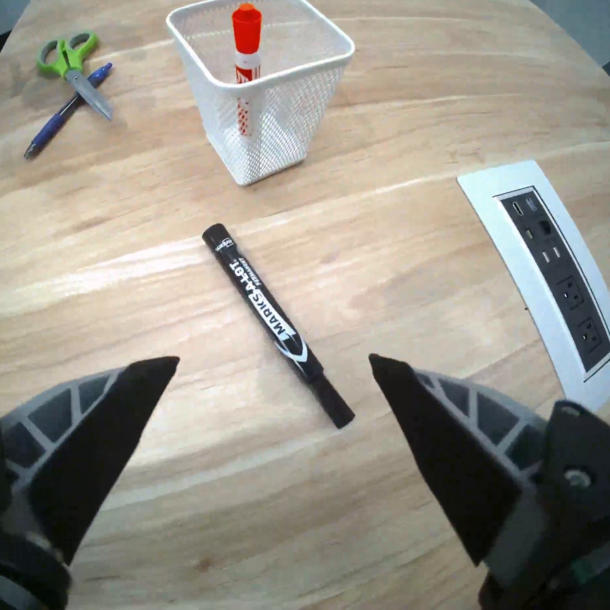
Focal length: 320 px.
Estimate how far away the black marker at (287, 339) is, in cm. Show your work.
Actual span ≈ 16.5 cm
Endpoints: (209, 227), (347, 425)
Apparent span = sqrt((347 - 209)^2 + (425 - 227)^2) = 241 px
Depth = focal length * actual span / apparent span = 320 * 16.5 / 241 = 21.9 cm
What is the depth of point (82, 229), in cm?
24.7
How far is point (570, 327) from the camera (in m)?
0.24
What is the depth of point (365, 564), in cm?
17.6
